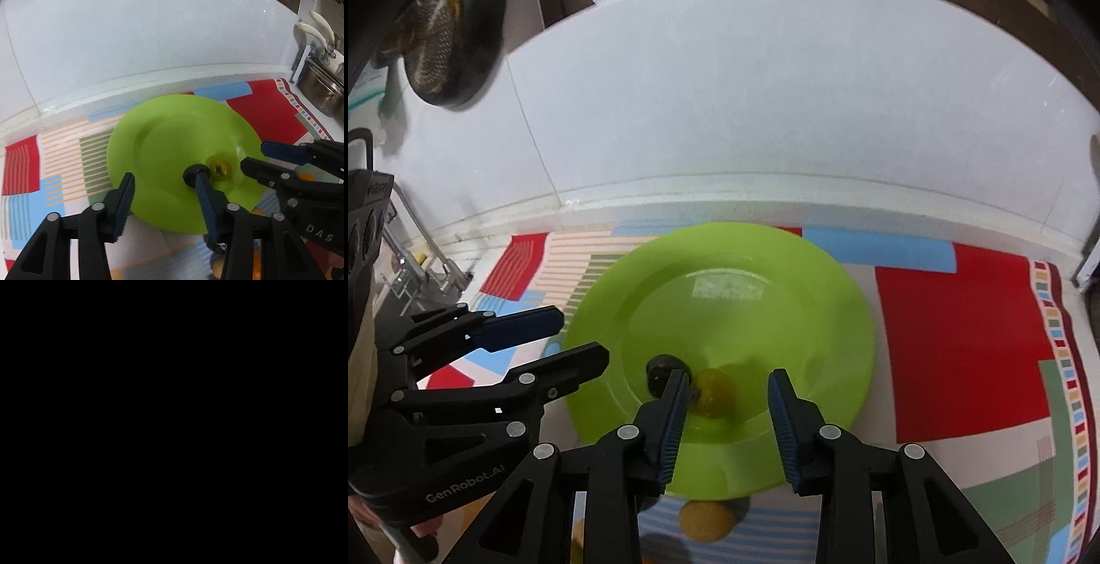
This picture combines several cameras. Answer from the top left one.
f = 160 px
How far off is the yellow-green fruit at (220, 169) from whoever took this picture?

17.7 cm.

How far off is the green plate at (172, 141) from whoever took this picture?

22.6 cm.

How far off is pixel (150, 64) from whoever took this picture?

23.5 cm.

